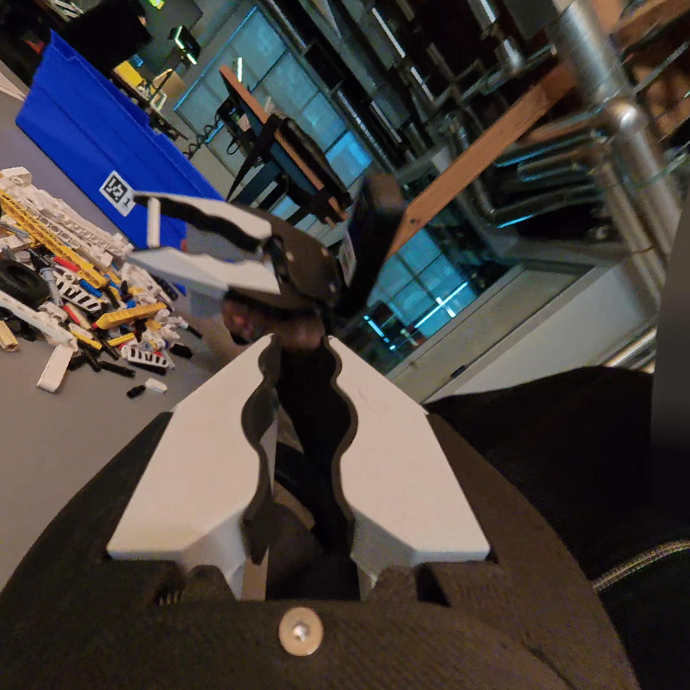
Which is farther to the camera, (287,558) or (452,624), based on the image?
(287,558)

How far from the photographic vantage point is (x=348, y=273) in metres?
0.306

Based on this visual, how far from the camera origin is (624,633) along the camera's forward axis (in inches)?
7.33

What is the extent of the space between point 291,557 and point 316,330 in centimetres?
22.5

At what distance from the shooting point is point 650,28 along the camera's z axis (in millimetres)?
2444

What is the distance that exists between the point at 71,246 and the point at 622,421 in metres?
0.450

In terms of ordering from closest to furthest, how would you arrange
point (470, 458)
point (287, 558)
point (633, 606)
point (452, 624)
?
point (452, 624) < point (470, 458) < point (633, 606) < point (287, 558)

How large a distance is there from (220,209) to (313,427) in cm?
24.0

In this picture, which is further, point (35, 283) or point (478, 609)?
point (35, 283)

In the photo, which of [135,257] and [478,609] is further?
[135,257]

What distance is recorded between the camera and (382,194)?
10.24 inches

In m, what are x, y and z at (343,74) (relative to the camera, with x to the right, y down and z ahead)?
(-0.070, -3.516, 5.256)

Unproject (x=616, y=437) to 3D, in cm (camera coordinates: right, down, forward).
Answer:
(19.4, 6.9, 28.5)

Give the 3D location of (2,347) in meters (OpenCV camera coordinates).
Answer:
(-0.174, 0.001, 0.171)

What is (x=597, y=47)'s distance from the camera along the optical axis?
237.8 cm

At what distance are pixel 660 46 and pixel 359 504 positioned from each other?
3.773 m

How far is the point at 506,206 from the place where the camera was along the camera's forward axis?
3.926 m

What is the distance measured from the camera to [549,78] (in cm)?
279.3

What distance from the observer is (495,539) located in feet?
0.217

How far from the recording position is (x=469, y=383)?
3181 mm

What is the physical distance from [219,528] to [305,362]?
309 mm

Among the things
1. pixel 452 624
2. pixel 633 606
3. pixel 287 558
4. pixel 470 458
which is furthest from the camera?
pixel 287 558

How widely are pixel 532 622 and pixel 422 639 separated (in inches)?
0.74
